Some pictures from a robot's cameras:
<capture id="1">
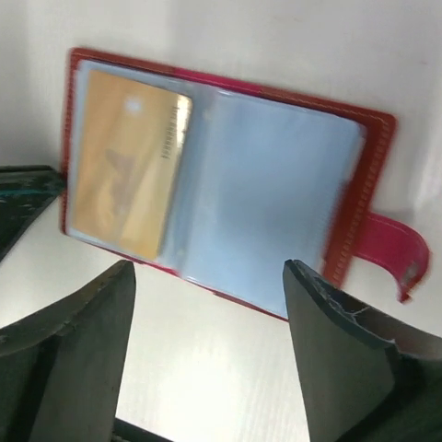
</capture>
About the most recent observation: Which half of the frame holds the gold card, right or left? left
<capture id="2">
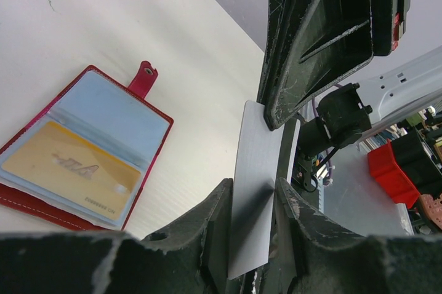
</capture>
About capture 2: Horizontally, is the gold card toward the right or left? left
